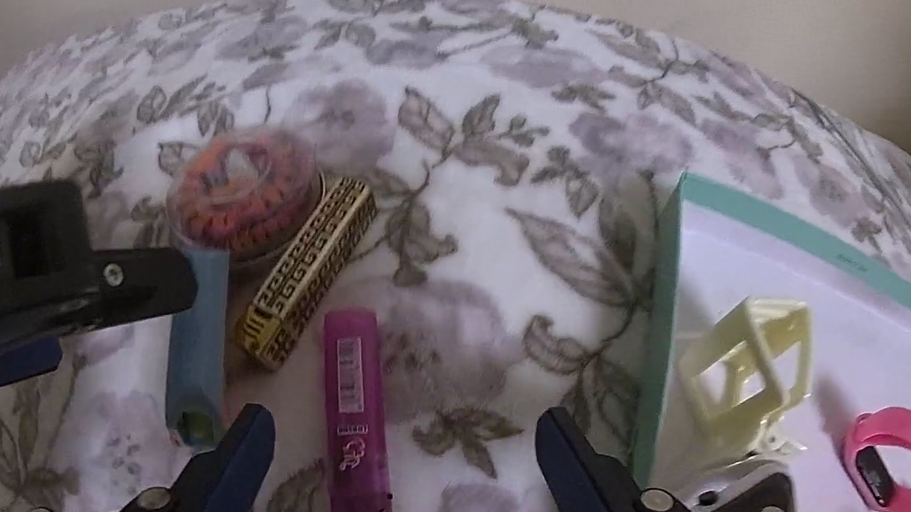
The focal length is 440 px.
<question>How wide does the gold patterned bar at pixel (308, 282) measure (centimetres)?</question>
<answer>2.3 cm</answer>
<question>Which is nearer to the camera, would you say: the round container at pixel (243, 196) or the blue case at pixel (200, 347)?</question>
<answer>The blue case</answer>
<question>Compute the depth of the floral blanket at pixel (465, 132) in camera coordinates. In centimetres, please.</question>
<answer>21.0 cm</answer>
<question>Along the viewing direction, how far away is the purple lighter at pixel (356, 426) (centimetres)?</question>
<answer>13.7 cm</answer>
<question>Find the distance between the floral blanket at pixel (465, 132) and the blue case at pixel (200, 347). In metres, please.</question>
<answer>0.160 m</answer>
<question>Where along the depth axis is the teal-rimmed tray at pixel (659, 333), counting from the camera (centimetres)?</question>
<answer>13.5 cm</answer>
